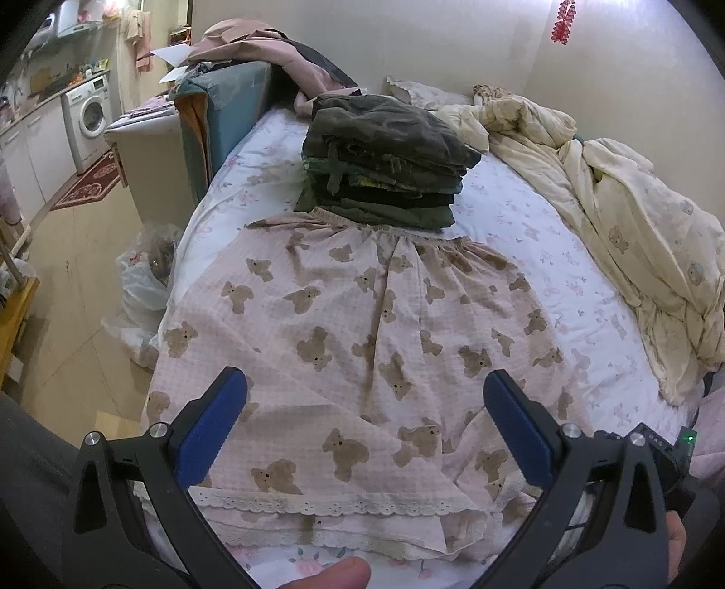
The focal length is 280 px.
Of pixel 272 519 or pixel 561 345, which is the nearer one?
pixel 272 519

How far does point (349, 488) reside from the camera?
0.197m

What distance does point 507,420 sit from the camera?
8.5cm

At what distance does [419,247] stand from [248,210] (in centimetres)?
28.8

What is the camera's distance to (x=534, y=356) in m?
0.322

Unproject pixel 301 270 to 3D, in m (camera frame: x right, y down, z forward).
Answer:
(-0.082, -0.027, 0.360)

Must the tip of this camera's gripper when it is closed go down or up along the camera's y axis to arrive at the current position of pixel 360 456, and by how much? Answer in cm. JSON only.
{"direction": "down", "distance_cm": 11.0}

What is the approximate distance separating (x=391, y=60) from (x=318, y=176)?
1358mm

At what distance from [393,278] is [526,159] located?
0.846 metres

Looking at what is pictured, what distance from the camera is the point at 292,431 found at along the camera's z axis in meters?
0.222

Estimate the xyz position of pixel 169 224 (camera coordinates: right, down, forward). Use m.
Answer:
(-0.631, -0.216, 0.729)

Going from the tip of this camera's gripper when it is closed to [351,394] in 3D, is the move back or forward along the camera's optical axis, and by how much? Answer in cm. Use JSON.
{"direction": "forward", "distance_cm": 13.8}

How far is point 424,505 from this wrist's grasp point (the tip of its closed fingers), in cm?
15.7

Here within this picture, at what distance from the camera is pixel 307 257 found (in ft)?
1.225

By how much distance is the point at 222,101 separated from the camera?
14.77 inches

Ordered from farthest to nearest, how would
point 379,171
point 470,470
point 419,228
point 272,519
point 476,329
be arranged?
1. point 419,228
2. point 379,171
3. point 476,329
4. point 470,470
5. point 272,519

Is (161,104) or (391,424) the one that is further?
(161,104)

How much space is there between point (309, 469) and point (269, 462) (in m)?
0.036

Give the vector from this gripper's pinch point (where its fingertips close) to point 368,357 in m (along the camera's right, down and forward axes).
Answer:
(0.005, 0.037, 0.164)

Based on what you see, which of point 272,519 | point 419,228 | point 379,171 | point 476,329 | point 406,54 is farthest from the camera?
point 406,54

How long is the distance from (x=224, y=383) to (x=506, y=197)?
29.98 inches

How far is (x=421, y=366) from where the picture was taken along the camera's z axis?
305 millimetres

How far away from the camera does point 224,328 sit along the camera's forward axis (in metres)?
0.257

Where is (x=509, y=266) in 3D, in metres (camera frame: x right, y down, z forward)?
(0.262, -0.043, 0.450)

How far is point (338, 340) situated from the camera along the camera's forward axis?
0.977ft

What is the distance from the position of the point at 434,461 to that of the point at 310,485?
0.392 ft

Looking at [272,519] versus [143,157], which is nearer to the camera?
[272,519]
